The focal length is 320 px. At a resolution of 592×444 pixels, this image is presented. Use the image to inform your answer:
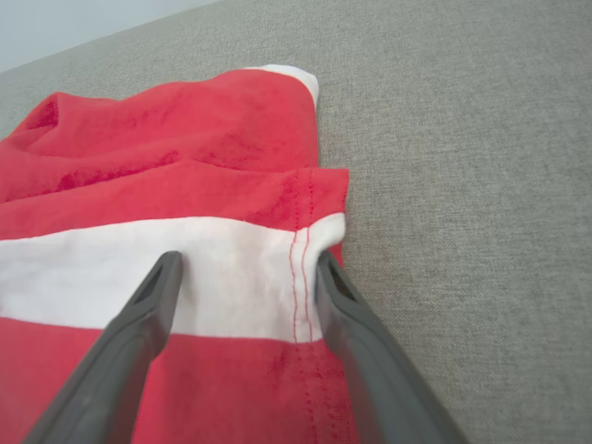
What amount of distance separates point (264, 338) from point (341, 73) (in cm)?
16.0

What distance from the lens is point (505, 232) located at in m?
0.130

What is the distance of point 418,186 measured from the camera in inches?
5.76

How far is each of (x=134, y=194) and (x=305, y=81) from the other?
10.3cm

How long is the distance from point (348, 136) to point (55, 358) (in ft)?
0.551

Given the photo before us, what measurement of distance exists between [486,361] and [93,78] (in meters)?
0.354

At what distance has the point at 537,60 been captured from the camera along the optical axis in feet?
0.563

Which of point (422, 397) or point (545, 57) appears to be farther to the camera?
point (545, 57)

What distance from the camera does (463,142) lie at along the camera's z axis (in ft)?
0.503

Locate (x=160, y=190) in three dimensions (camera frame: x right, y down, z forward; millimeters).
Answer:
(-51, -12, 117)

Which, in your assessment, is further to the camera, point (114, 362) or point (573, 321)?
point (573, 321)

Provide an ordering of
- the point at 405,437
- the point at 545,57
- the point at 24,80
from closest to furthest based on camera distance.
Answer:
the point at 405,437 → the point at 545,57 → the point at 24,80

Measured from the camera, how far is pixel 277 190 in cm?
12.1

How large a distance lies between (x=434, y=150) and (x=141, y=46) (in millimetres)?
285

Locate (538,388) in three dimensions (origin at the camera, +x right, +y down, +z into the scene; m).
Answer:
(0.078, 0.054, 0.105)

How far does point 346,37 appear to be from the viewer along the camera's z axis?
21.5 centimetres

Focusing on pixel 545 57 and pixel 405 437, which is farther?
pixel 545 57

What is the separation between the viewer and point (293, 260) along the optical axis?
110 mm

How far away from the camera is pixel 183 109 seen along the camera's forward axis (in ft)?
0.495

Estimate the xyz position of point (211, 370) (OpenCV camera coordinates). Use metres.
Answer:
(-0.028, 0.049, 0.098)

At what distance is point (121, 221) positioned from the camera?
4.54 inches

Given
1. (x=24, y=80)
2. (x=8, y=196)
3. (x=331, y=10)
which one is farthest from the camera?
(x=24, y=80)

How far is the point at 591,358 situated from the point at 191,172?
0.150 metres
